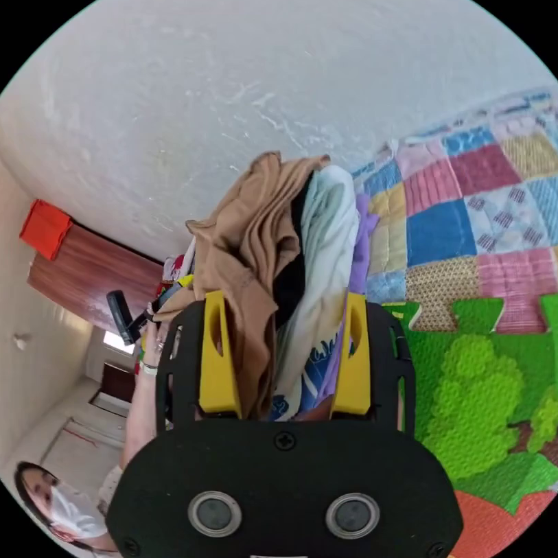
Q1. How far is pixel (403, 147) beyond pixel (361, 438) as seen from the camera?
A1. It's 23.4 cm deeper.

Q2. Let me know the depth of pixel (333, 425).
A2. That's 4.5 cm.

Q3. Which is nearest the camera out of pixel (436, 183) and pixel (383, 176)?
A3. Pixel (436, 183) is the nearer one.

Q4. Which is closest to the camera between pixel (376, 174) and pixel (419, 312)?
A4. Pixel (419, 312).

